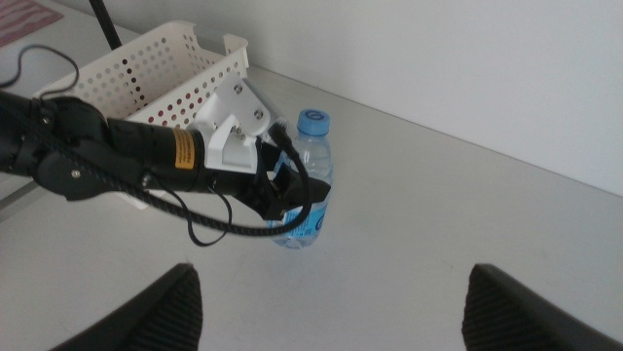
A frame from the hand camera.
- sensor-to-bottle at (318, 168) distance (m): 0.444
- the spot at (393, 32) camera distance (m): 0.613
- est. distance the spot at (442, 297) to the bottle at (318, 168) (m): 0.189
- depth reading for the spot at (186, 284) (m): 0.106
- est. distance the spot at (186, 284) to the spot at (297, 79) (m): 0.747
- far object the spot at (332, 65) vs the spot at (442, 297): spot at (332, 65)
